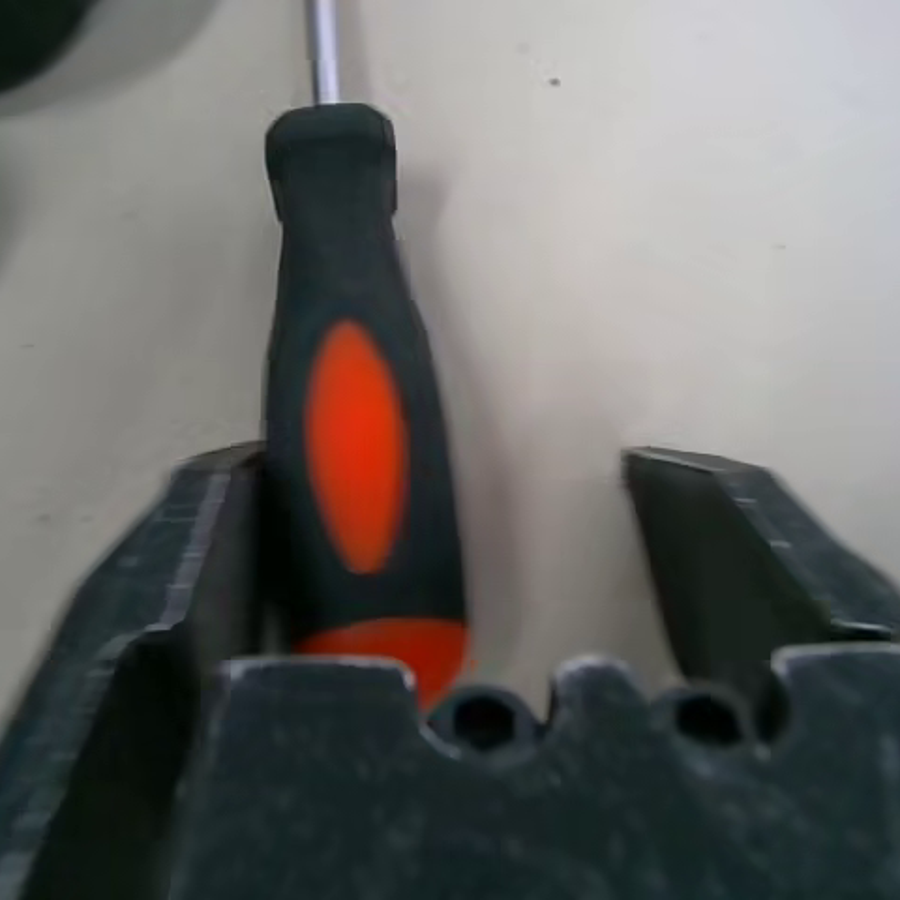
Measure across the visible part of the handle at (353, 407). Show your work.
Actual size ≈ 2.3 cm
Opposite edges: (266, 418), (439, 397)
Size in the image = sqrt((439 - 266)^2 + (418 - 397)^2) = 174 px
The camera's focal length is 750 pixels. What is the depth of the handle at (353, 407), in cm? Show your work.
Distance = focal length * actual size / size in the image = 750 * 2.3 / 174 = 9.9 cm
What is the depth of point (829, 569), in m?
0.067
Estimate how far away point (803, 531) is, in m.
0.072
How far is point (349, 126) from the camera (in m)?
0.110
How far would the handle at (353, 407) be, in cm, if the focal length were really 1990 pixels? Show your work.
Distance = focal length * actual size / size in the image = 1990 * 2.3 / 174 = 26.3 cm
